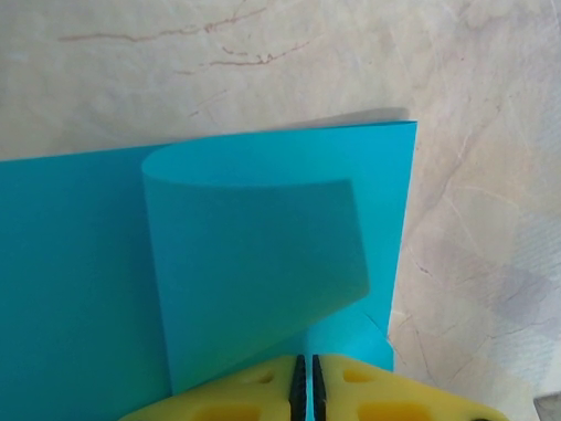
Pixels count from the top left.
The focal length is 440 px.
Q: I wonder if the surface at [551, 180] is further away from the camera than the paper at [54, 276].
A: yep
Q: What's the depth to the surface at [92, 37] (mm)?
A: 51
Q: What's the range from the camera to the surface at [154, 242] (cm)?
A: 6.2
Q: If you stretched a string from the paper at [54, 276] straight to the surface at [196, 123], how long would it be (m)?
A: 0.027
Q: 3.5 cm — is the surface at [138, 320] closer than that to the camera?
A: nope
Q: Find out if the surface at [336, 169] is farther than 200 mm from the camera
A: nope
